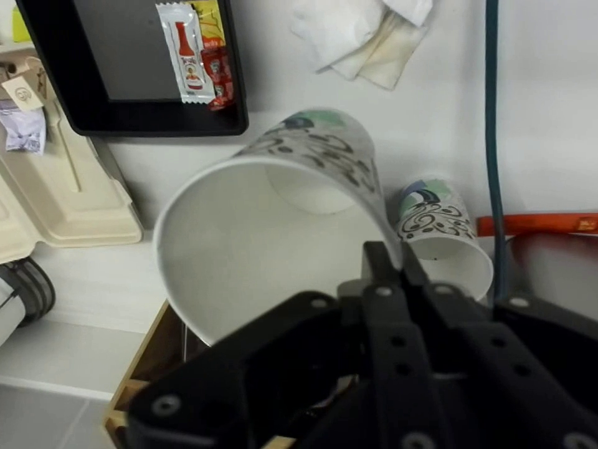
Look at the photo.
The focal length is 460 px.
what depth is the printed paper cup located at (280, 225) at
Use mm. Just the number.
239

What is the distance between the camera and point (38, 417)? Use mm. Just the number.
626

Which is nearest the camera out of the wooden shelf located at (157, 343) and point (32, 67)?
point (32, 67)

